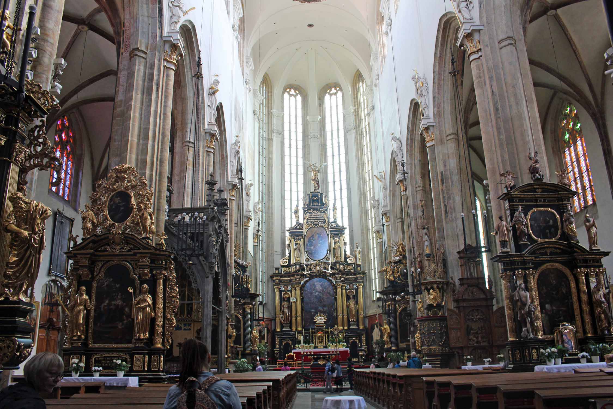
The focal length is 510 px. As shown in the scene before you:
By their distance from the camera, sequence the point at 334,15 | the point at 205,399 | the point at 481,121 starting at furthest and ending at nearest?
1. the point at 334,15
2. the point at 481,121
3. the point at 205,399

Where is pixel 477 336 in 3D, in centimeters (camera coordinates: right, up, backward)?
(502, -385, -1496)

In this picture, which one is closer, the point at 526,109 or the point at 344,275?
the point at 526,109

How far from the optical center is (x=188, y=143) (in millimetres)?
17078

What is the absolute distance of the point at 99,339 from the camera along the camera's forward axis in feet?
31.6

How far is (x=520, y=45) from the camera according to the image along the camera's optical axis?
42.6 feet

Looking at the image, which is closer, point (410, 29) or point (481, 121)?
point (481, 121)

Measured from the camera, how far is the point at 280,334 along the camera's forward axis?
3189 cm

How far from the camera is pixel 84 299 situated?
31.5 feet

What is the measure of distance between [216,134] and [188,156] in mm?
2130

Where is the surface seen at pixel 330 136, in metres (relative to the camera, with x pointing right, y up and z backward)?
(1.86, 5.25, -39.44)

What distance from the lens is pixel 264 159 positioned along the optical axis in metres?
37.7

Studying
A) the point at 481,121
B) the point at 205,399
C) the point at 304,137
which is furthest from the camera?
the point at 304,137

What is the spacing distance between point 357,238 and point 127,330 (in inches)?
1071

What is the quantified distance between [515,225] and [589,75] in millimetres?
12599

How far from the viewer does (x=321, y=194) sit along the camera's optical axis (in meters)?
35.7

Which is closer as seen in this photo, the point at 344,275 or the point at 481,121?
the point at 481,121

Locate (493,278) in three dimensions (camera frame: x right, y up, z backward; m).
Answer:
(10.47, -4.16, -28.58)

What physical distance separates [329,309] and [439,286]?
1677 cm

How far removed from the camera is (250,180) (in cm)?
3170

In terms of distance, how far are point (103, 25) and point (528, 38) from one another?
15.7m

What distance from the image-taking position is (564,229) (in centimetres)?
1105

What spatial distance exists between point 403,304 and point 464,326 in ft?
23.2
